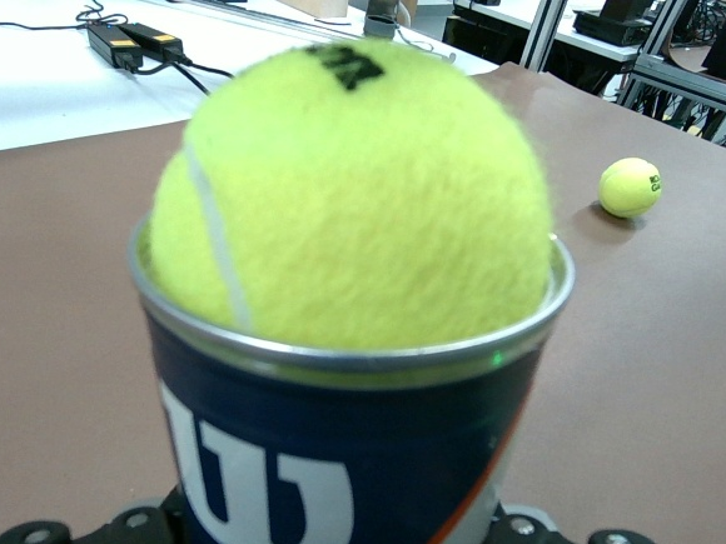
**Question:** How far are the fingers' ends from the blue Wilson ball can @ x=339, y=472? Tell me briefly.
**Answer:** Measured from the fingertips, the blue Wilson ball can @ x=339, y=472 is 100 mm away.

